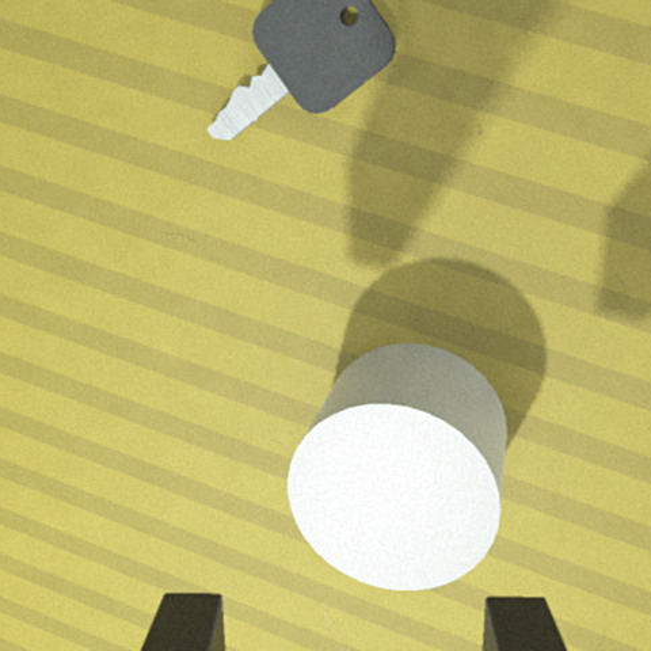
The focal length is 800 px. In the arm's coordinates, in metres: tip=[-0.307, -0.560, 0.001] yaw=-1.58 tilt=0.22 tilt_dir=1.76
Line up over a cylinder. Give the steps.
Cylinder: pixel (403, 468)
Going straight down, the gripper lands at: (396, 505)
Error right in the image ≈ 0.001 m
Error up in the image ≈ 0.009 m
Image right, in the arm's axes = (cos(yaw), sin(yaw)) = (cos(-1.58), sin(-1.58)) = (-0.009, -1.000)
Image up, in the arm's axes = (-sin(yaw), cos(yaw)) = (1.000, -0.009)
Move = error right × image right + error up × image up = 0.001 × (-0.009, -1.000) + 0.009 × (1.000, -0.009) = (0.009, -0.001) m
Target = tip + move = (-0.307, -0.560) + (0.009, -0.001) = (-0.298, -0.561) m
Distance to move = √(0.009² + (-0.001)²) = 0.009 m
Already lined up (within 0.02 m)? 0.009 < 0.02, so yes
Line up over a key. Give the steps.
Key: pixel (308, 58)
Going straight down, the gripper lands at: (396, 505)
Error right in the image ≈ -0.025 m
Error up in the image ≈ 0.088 m
Image right, in the arm's axes = (cos(yaw), sin(yaw)) = (cos(-1.58), sin(-1.58)) = (-0.009, -1.000)
Image up, in the arm's axes = (-sin(yaw), cos(yaw)) = (1.000, -0.009)
Move = error right × image right + error up × image up = -0.025 × (-0.009, -1.000) + 0.088 × (1.000, -0.009) = (0.088, 0.024) m
Target = tip + move = (-0.307, -0.560) + (0.088, 0.024) = (-0.219, -0.536) m
Distance to move = √(0.088² + 0.024²) = 0.091 m
Already lined up (within 0.02 m)? 0.091 ≥ 0.02, so no
